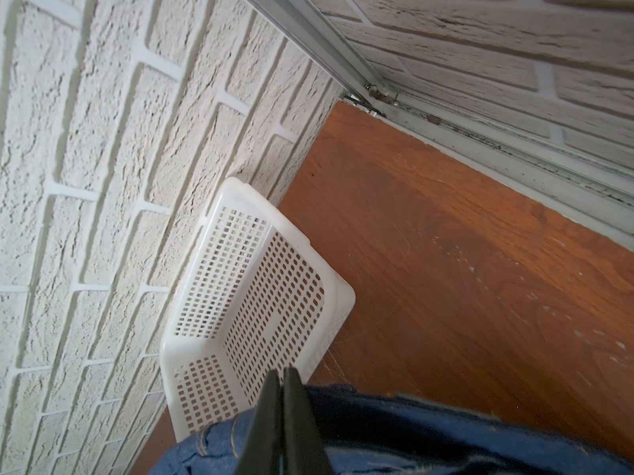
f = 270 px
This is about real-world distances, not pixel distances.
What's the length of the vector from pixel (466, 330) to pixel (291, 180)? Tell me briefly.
Around 32 centimetres, point to point.
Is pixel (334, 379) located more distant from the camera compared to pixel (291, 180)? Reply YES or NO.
NO.
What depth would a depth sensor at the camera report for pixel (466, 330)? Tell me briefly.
It's roughly 27 centimetres from the lens.
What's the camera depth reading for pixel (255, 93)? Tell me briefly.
Roughly 34 centimetres.
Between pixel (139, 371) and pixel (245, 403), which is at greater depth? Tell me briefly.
It would be pixel (139, 371).
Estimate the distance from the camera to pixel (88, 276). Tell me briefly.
The depth is 35 centimetres.
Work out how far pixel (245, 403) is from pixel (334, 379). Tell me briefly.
About 19 centimetres apart.
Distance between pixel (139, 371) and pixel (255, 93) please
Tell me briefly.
That's roughly 56 centimetres.
